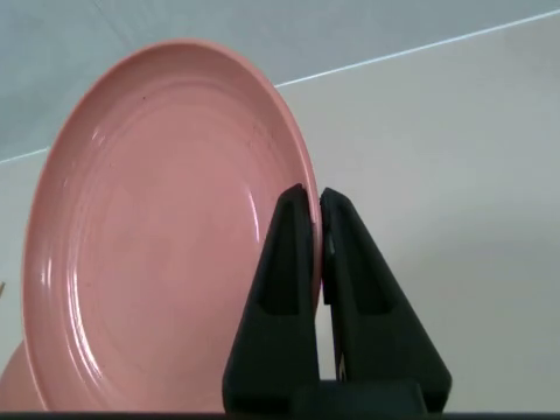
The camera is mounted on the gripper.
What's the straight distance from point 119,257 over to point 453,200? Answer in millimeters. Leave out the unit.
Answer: 281
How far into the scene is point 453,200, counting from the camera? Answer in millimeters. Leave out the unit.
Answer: 338
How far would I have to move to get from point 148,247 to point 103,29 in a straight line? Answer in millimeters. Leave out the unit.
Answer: 572
